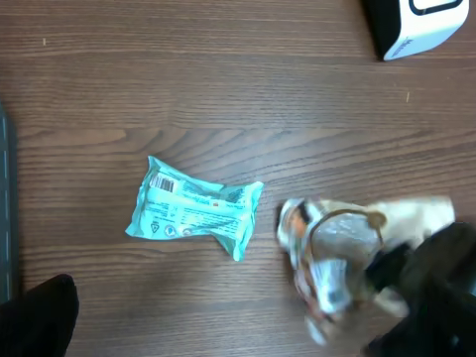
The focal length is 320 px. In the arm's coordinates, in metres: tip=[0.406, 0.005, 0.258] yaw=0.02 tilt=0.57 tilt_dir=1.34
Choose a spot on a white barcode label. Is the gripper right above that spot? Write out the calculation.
White barcode label: pixel (163, 182)
Where the gripper would land: (204, 234)
Error right in the picture ≈ -0.042 m
Error up in the picture ≈ 0.052 m
Picture right, in the arm's axes = (cos(yaw), sin(yaw)) = (cos(0.02), sin(0.02)) = (1.000, 0.020)
Picture up, in the arm's axes = (-sin(yaw), cos(yaw)) = (-0.020, 1.000)
Move = error right · picture right + error up · picture up = -0.042 · (1.000, 0.020) + 0.052 · (-0.020, 1.000) = (-0.043, 0.051) m
Goal = tip + move = (0.406, 0.005) + (-0.043, 0.051) = (0.363, 0.056) m
Distance to move = √((-0.043)² + 0.051²) = 0.067 m
Lined up (within 0.02 m)? 0.067 ≥ 0.02, so no
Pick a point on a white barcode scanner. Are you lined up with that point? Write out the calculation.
White barcode scanner: pixel (414, 24)
Where the gripper would land: (204, 234)
Error right in the picture ≈ 0.221 m
Error up in the picture ≈ 0.228 m
Picture right, in the arm's axes = (cos(yaw), sin(yaw)) = (cos(0.02), sin(0.02)) = (1.000, 0.020)
Picture up, in the arm's axes = (-sin(yaw), cos(yaw)) = (-0.020, 1.000)
Move = error right · picture right + error up · picture up = 0.221 · (1.000, 0.020) + 0.228 · (-0.020, 1.000) = (0.216, 0.232) m
Goal = tip + move = (0.406, 0.005) + (0.216, 0.232) = (0.622, 0.237) m
Distance to move = √(0.216² + 0.232²) = 0.317 m
Lined up (within 0.02 m)? 0.317 ≥ 0.02, so no
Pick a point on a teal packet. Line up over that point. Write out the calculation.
Teal packet: pixel (186, 207)
Where the gripper would land: (204, 234)
Error right in the picture ≈ -0.017 m
Error up in the picture ≈ 0.027 m
Picture right, in the arm's axes = (cos(yaw), sin(yaw)) = (cos(0.02), sin(0.02)) = (1.000, 0.020)
Picture up, in the arm's axes = (-sin(yaw), cos(yaw)) = (-0.020, 1.000)
Move = error right · picture right + error up · picture up = -0.017 · (1.000, 0.020) + 0.027 · (-0.020, 1.000) = (-0.018, 0.027) m
Goal = tip + move = (0.406, 0.005) + (-0.018, 0.027) = (0.388, 0.032) m
Distance to move = √((-0.018)² + 0.027²) = 0.032 m
Lined up to begin with (within 0.02 m)? 0.032 ≥ 0.02, so no
